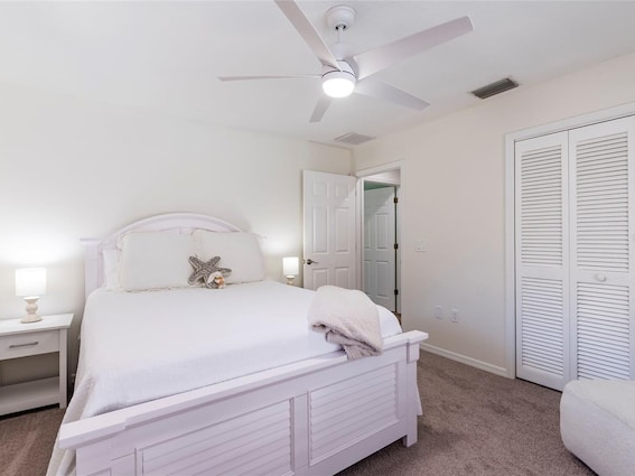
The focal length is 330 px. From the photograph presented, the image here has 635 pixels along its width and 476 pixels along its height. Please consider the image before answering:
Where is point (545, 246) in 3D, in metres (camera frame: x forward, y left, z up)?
(2.61, -1.80, -0.07)

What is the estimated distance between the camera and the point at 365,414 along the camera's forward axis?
165 centimetres

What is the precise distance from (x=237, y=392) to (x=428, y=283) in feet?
8.79

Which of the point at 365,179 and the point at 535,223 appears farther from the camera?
the point at 365,179

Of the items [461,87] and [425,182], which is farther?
[425,182]

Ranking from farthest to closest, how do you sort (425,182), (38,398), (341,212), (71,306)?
(341,212) → (425,182) → (71,306) → (38,398)

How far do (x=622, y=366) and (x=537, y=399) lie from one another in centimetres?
57

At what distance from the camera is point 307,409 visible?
1.45 m

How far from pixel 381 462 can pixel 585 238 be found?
6.89 ft

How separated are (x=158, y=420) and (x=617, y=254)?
113 inches

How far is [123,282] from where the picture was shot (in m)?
2.43

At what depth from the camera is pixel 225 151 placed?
3.51 metres

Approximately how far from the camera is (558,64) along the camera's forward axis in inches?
90.8

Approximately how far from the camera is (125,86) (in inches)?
100

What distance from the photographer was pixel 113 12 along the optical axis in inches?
67.2

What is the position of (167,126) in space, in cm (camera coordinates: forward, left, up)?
(318, 147, 109)

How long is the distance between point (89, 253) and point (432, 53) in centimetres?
304

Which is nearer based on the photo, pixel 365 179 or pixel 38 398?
pixel 38 398

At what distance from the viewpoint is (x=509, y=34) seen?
76.9 inches

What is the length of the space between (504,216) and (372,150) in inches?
72.4

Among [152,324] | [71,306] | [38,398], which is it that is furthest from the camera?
[71,306]

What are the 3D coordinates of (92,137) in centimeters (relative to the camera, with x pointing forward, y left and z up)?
(283, 196, 88)

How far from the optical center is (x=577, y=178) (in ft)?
7.96
